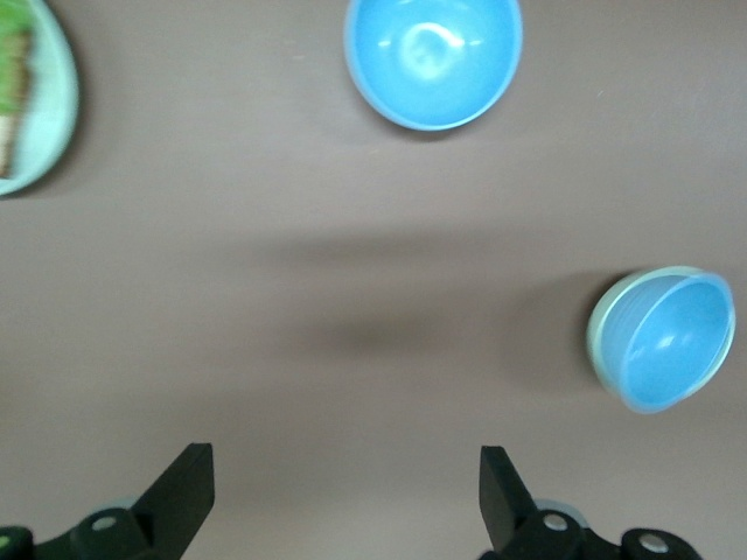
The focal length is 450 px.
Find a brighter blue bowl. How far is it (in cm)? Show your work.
Pixel: (432, 63)
Opposite edges: (348, 65), (516, 65)
Span in the image = 516 - 348 = 168 px
Real span ≈ 13.4 cm
Distance = focal length · real span / span in the image = 450 · 13.4 / 168 = 35.9 cm
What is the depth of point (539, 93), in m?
0.411
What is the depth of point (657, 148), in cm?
42.9
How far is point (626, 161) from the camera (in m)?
0.430
